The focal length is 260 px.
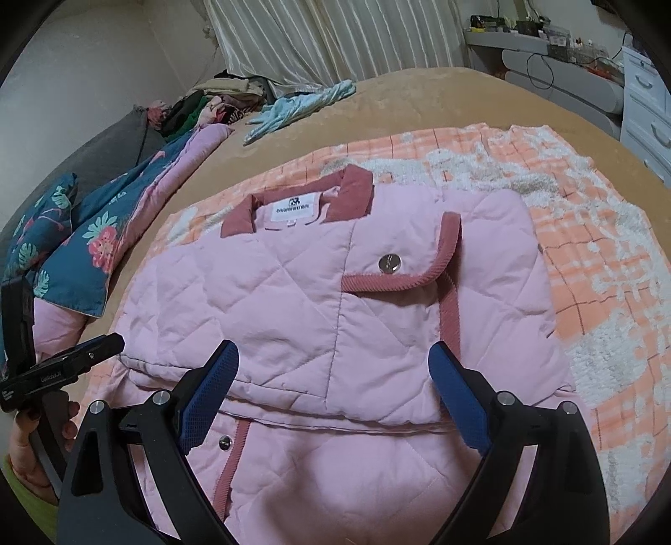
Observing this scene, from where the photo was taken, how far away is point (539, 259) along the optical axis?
0.148 meters

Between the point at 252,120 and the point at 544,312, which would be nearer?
the point at 544,312

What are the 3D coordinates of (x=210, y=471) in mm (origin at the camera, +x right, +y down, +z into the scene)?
(-101, 160, 147)

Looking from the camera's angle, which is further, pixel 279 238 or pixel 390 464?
pixel 279 238

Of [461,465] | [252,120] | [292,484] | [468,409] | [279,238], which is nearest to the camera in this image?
[468,409]

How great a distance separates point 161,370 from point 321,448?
0.154 m

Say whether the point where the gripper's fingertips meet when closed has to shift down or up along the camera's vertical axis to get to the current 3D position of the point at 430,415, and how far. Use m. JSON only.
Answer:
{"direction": "down", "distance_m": 0.040}

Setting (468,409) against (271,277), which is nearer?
(468,409)

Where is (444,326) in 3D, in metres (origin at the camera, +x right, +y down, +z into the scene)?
(0.067, 0.031, 0.144)

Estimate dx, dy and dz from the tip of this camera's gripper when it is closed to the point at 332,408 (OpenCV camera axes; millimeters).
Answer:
(-2, 43, 10)

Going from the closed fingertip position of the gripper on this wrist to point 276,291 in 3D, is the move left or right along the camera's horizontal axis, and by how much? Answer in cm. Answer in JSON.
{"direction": "left", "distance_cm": 4.3}

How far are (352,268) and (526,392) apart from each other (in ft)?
0.471

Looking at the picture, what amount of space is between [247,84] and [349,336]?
225.7 cm

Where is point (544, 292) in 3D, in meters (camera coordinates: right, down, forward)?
(0.149, 0.012, 0.136)

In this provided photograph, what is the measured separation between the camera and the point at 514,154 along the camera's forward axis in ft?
0.974

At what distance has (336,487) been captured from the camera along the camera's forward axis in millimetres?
124

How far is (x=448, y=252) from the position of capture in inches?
5.73

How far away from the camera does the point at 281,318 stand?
0.171 meters

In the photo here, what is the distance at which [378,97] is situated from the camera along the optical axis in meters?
0.729

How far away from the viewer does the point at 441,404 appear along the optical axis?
0.389ft

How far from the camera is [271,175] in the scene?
1.689 feet

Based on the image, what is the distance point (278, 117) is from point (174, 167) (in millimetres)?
464

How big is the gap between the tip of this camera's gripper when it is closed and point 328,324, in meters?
0.033

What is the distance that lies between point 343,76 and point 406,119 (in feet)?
6.594

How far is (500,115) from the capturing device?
1.356 ft

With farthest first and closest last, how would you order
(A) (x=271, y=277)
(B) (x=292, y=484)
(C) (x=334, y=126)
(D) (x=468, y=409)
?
(C) (x=334, y=126) → (A) (x=271, y=277) → (B) (x=292, y=484) → (D) (x=468, y=409)

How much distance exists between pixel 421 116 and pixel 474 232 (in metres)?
0.485
